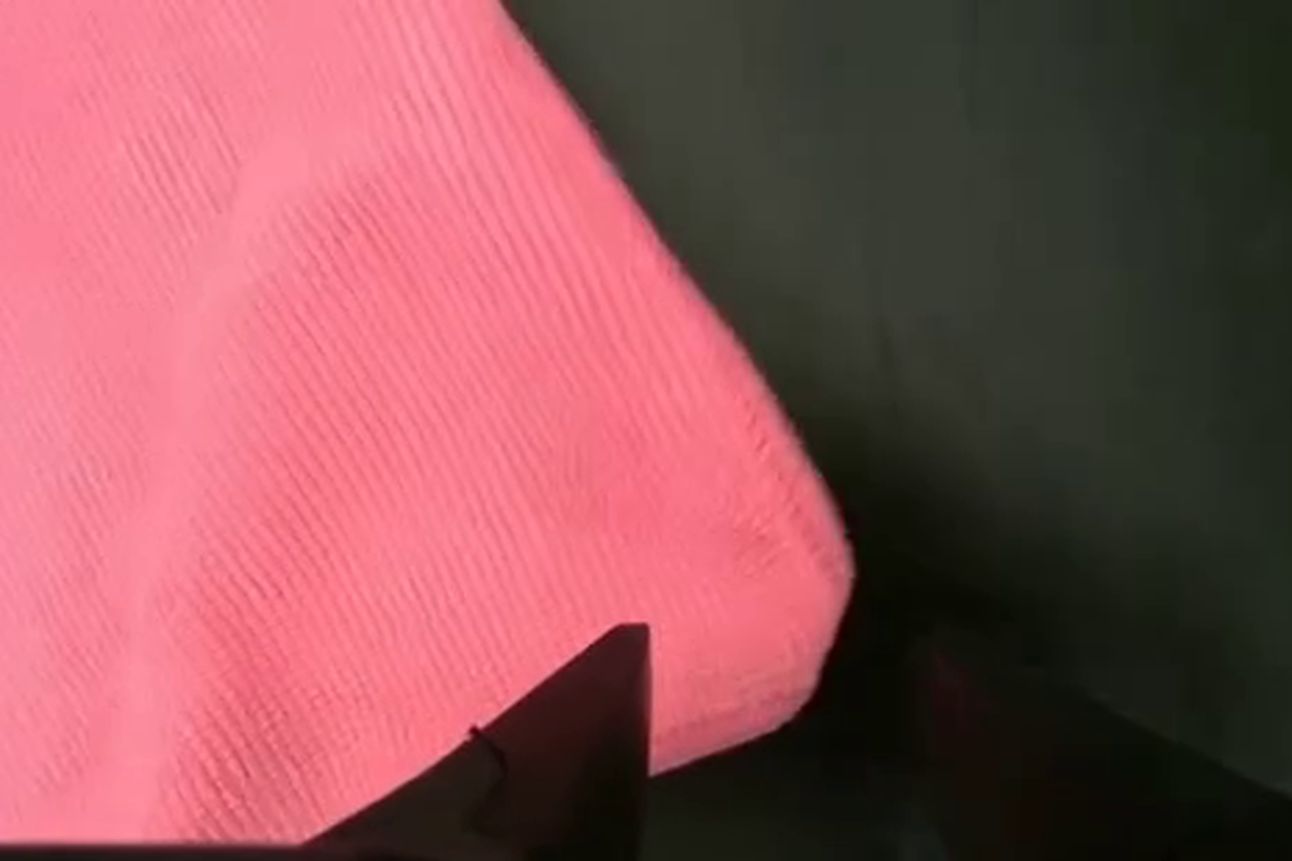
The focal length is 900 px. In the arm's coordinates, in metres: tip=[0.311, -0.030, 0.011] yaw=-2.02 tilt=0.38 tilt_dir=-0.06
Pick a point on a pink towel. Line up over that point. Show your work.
Pink towel: pixel (290, 420)
Spot straight below the gripper: (782, 642)
Offset right in the picture ≈ -0.072 m
Offset up in the picture ≈ 0.031 m
Picture right, in the arm's axes = (cos(yaw), sin(yaw)) = (cos(-2.02), sin(-2.02)) = (-0.434, -0.901)
Picture up, in the arm's axes = (-sin(yaw), cos(yaw)) = (0.901, -0.434)
Move = offset right × picture right + offset up × picture up = -0.072 × (-0.434, -0.901) + 0.031 × (0.901, -0.434) = (0.059, 0.051) m
New position = tip + move = (0.311, -0.030) + (0.059, 0.051) = (0.370, 0.021) m
Length of the move = √(0.059² + 0.051²) = 0.078 m
Lined up already (within 0.02 m)? 0.078 ≥ 0.02, so no
